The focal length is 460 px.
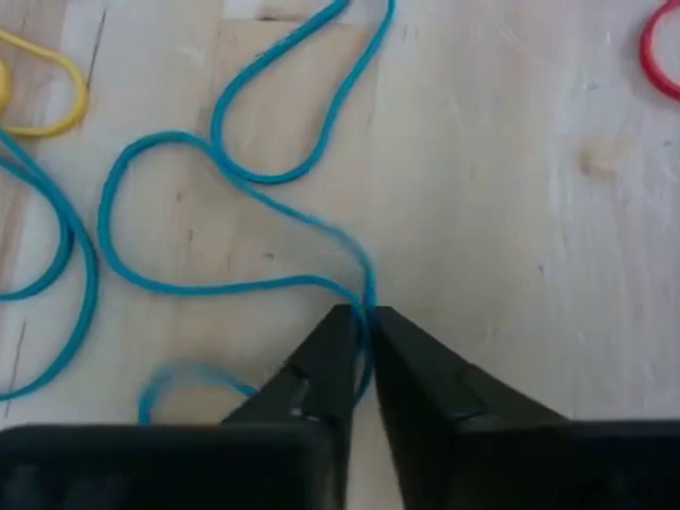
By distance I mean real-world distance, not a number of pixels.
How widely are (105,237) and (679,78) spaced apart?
14.9 cm

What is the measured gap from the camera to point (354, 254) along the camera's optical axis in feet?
0.372

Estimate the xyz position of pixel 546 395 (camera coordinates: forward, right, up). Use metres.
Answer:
(0.106, 0.047, -0.032)

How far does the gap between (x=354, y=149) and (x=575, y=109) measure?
0.055 metres

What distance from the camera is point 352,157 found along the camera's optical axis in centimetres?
11.6

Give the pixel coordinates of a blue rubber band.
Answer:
[234, 170]

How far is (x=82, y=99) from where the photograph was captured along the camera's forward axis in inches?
4.81

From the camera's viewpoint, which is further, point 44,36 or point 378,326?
point 44,36

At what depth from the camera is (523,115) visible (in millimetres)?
115

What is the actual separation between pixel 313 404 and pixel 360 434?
0.170 ft

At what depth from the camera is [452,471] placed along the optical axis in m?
0.063

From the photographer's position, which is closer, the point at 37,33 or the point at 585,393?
the point at 585,393

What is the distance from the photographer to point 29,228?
0.119 metres

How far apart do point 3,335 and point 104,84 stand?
0.234ft

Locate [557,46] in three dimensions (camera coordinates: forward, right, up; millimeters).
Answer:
(116, 55, 53)

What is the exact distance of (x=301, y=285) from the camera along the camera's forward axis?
0.113 meters

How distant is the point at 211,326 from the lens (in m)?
0.113
